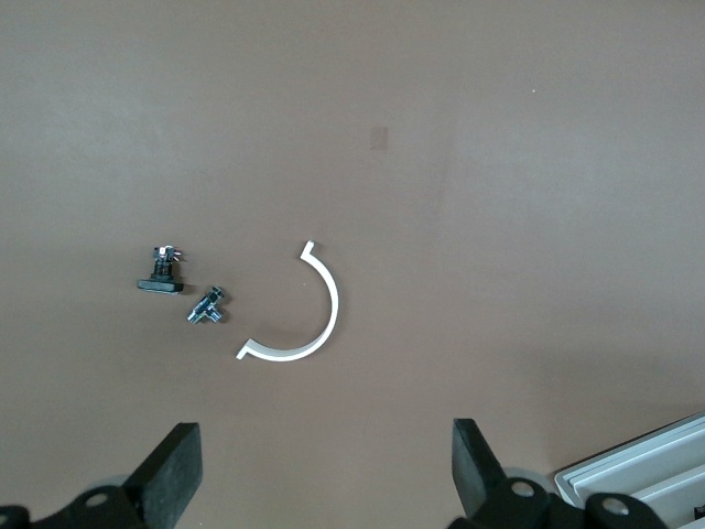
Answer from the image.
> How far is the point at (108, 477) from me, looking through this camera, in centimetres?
64.8
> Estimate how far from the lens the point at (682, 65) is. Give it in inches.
22.0
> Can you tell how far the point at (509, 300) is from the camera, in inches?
23.9
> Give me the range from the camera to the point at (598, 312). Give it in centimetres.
61.1
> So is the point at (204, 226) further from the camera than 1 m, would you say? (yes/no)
No
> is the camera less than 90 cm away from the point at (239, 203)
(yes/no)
Yes
